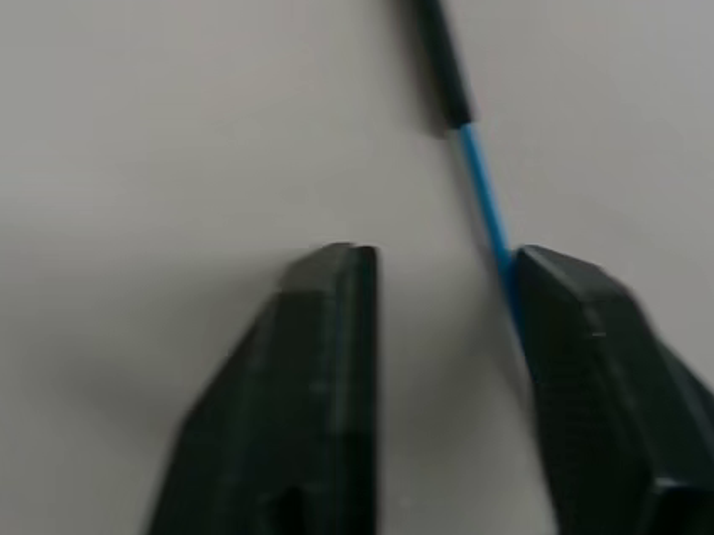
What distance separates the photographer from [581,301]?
0.236 feet

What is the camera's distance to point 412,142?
10.1 cm

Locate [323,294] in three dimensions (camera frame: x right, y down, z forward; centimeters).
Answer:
(-0.4, 0.3, 7.8)

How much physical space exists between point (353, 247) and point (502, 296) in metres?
0.025

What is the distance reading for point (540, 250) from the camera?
0.090 meters

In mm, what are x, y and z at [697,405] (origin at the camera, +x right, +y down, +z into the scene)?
(33, 13, 62)

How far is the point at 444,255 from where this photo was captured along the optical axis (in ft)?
0.335

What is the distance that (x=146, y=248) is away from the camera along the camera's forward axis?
0.322 ft

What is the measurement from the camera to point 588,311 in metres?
0.070

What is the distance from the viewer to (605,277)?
0.078 metres

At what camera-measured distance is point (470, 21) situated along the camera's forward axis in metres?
0.100

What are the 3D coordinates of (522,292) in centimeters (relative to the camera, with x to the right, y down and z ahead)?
(2.3, 0.3, 8.9)

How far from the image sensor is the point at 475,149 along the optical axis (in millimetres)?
100

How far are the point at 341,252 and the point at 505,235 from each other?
1.08 inches

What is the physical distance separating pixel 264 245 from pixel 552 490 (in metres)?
0.053

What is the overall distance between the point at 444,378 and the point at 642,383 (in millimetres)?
42
